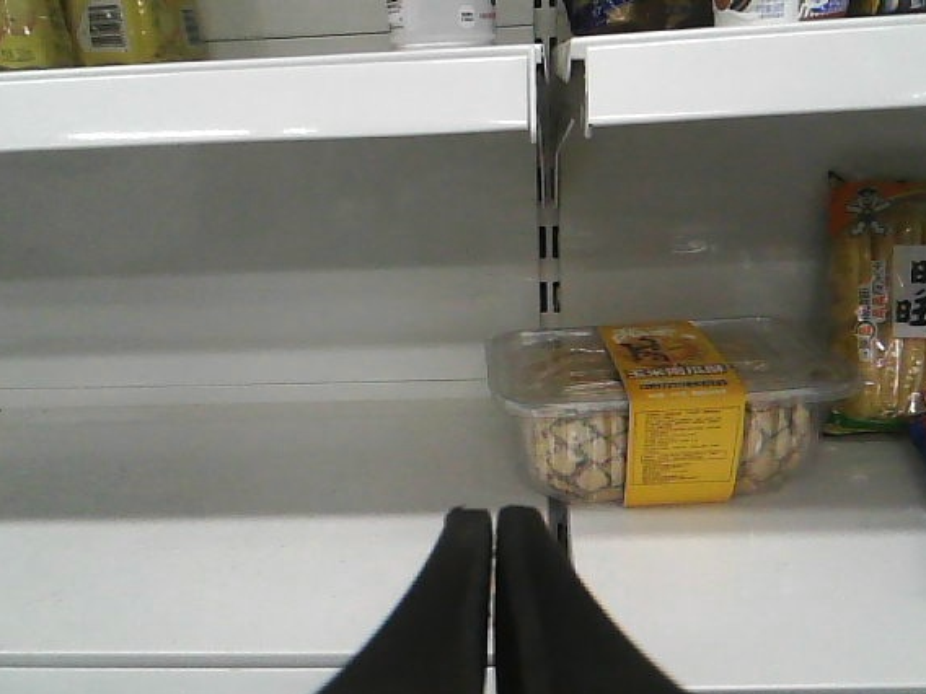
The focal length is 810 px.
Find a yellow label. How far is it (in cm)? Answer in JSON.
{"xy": [685, 395], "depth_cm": 50.7}
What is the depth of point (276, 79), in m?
0.333
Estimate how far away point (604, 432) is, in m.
0.524
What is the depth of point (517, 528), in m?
0.108
